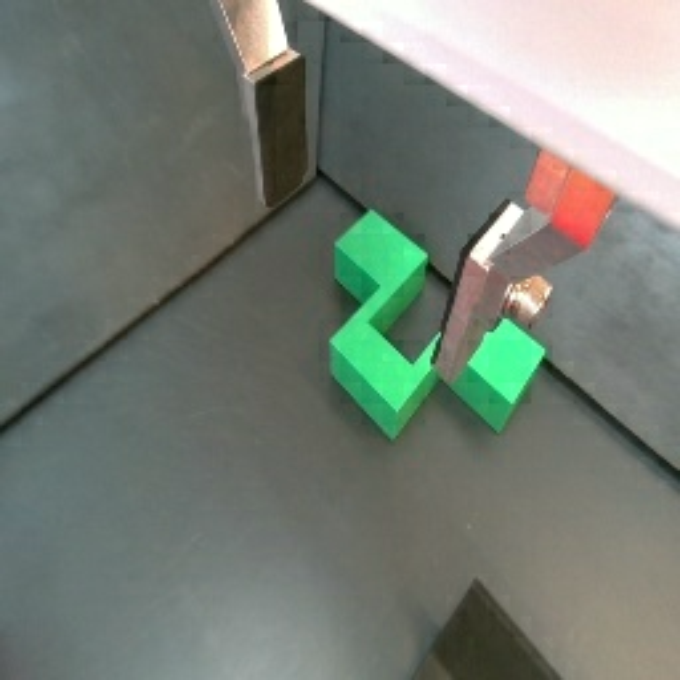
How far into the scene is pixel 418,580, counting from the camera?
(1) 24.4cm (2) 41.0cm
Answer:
(1)
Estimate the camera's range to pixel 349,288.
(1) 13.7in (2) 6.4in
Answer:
(1)
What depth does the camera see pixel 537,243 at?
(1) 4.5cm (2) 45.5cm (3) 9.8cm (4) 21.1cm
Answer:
(3)
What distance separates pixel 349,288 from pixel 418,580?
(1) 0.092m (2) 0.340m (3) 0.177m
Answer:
(3)
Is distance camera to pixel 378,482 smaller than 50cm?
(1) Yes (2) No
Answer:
(1)
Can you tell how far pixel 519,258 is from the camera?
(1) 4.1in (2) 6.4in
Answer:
(1)
